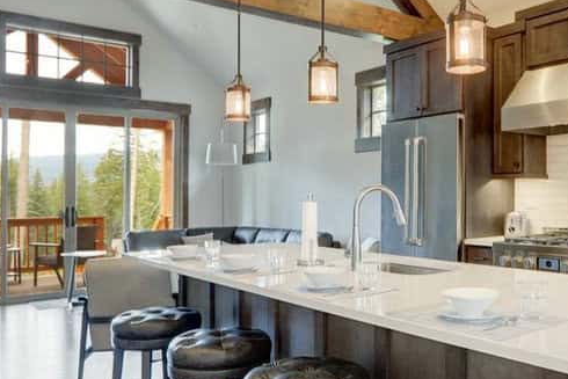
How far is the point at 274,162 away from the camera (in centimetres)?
806

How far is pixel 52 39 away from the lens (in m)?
7.94

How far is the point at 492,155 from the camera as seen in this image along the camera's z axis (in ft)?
14.8

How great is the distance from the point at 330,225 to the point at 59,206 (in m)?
3.38

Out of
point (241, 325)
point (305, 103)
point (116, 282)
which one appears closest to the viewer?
point (241, 325)

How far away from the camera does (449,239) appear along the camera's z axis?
4.38 m

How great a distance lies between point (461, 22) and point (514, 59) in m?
2.55

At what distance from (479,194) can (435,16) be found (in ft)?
6.31

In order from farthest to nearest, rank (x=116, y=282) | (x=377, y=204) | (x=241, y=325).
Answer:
(x=377, y=204) → (x=116, y=282) → (x=241, y=325)

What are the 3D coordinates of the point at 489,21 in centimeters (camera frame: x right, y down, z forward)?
(184, -150, 509)

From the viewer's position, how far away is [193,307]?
376cm

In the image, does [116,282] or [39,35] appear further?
[39,35]

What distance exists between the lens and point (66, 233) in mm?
7797

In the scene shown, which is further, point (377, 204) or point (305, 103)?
point (305, 103)

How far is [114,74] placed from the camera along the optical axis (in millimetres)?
8288

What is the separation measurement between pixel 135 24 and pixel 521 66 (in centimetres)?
566

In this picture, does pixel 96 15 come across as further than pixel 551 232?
Yes

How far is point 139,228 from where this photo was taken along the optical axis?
8434 millimetres

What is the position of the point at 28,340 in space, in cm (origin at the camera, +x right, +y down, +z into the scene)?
(-217, 132, 552)

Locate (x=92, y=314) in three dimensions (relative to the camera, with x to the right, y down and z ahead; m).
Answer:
(-1.16, 0.79, 3.90)

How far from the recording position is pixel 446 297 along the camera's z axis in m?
1.56

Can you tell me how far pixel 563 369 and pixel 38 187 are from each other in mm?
7480

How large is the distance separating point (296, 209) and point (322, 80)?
4634 millimetres
